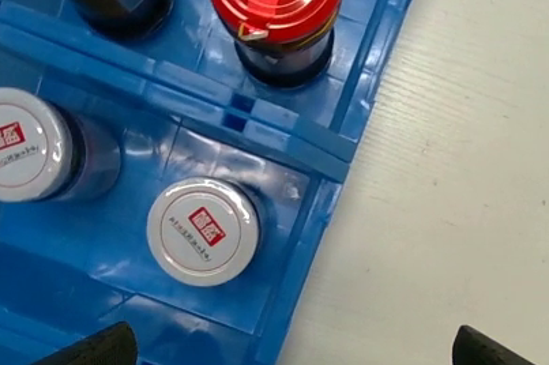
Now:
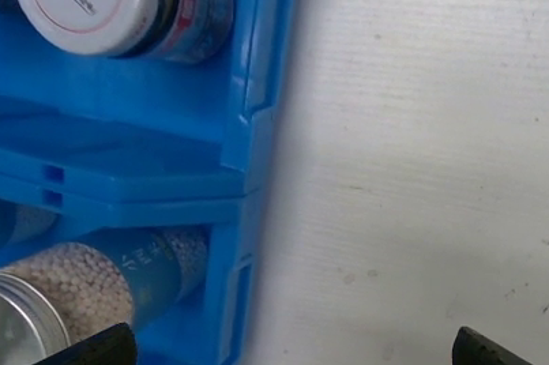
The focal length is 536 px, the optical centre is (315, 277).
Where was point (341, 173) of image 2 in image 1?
[326, 360]
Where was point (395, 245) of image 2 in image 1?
out of view
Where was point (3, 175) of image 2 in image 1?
hidden
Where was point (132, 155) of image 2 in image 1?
[193, 348]
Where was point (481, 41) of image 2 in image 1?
[438, 288]
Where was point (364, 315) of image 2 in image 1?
out of view
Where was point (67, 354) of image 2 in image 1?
on the gripper
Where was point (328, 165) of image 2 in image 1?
[317, 353]
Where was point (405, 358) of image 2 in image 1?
out of view
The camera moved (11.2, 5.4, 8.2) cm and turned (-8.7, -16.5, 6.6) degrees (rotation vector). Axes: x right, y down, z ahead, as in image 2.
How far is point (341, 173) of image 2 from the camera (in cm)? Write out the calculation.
Match in image 1: (326, 360)
Lens distortion: small
Corrected for the turn = (326, 360) rotated by (8.7, 16.5, -6.6) degrees = (490, 269)
Parallax in x = 490 - 341 = 149 px
Pixels from centre = 490 - 315 = 175 px
Depth = (focal length * move right - pixels from centre * move ahead) / parallax = (536 * 11.2 - 175 * 8.2) / 149 = (6003.2 - 1435) / 149 = 4568.2 / 149 = 30.7 cm
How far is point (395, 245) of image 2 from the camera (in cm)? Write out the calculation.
Match in image 1: out of view, so can't triangulate
Estimated depth ≈ 31.3 cm
